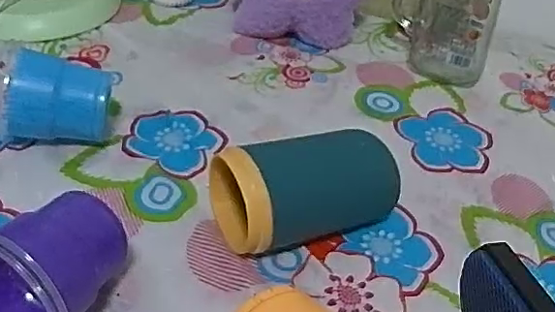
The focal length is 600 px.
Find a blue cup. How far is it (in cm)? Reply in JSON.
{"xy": [58, 99], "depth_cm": 40.7}
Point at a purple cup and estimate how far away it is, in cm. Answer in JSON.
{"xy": [36, 273], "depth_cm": 25.1}
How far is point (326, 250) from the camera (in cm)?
35.6
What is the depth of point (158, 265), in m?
0.34
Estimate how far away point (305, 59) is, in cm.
56.6
